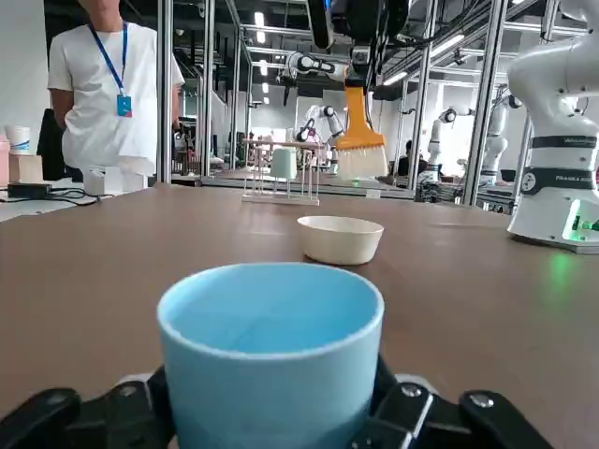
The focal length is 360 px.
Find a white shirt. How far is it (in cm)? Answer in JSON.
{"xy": [98, 139], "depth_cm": 149.6}
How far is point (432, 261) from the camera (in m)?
0.521
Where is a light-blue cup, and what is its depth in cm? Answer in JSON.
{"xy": [271, 343], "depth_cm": 14.9}
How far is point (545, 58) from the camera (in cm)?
67.2
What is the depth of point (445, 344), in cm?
27.6
